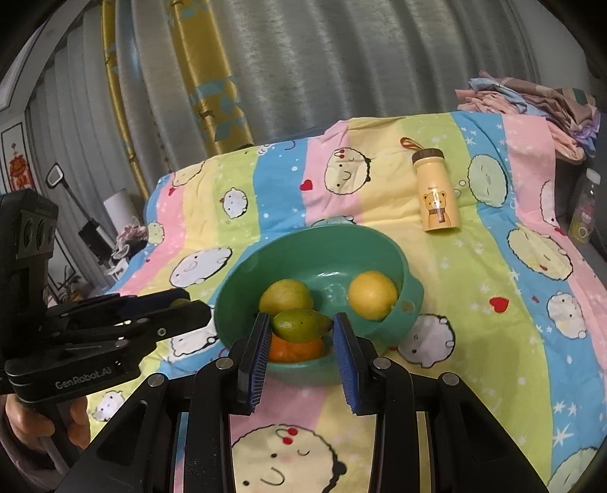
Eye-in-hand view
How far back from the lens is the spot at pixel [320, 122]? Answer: About 0.777 meters
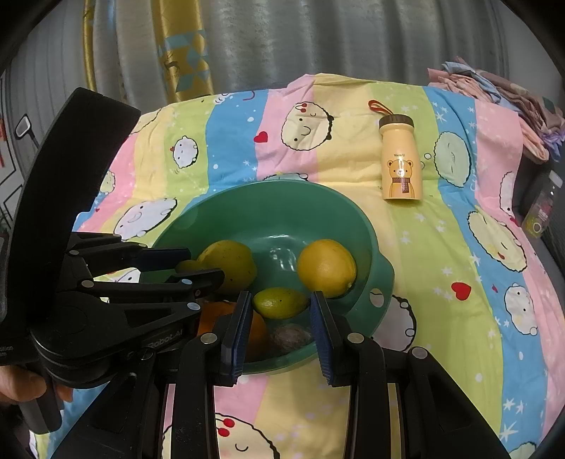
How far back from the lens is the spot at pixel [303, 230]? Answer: About 0.252 meters
